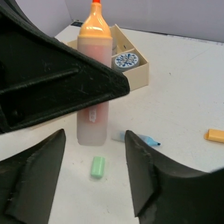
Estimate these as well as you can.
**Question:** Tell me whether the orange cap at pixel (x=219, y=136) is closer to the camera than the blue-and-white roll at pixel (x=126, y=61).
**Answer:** Yep.

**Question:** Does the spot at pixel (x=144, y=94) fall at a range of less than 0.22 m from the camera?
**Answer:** Nope.

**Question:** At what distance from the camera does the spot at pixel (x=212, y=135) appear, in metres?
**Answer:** Close to 0.362 m.

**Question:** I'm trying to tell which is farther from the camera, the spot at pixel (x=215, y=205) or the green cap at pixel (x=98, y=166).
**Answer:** The green cap at pixel (x=98, y=166).

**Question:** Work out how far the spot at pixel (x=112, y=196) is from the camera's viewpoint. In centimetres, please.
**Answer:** Around 33.4 cm.

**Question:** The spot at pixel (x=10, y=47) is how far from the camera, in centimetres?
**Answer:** The spot at pixel (x=10, y=47) sits about 10.6 cm away.

